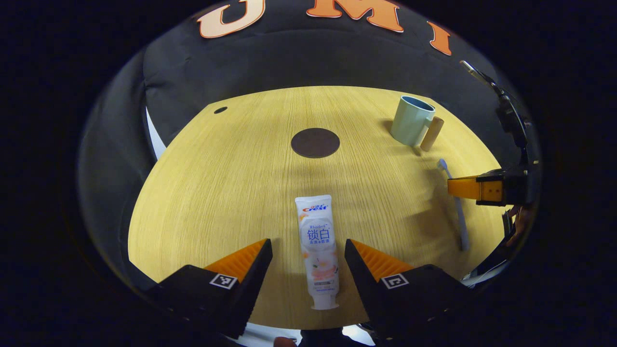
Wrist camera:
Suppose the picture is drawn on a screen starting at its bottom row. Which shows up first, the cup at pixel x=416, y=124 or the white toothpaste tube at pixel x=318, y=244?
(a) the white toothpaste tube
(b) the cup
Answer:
(a)
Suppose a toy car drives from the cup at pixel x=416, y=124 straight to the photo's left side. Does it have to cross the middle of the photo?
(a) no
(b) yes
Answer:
(b)
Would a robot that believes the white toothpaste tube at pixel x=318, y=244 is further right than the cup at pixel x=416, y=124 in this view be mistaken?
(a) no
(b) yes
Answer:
(b)
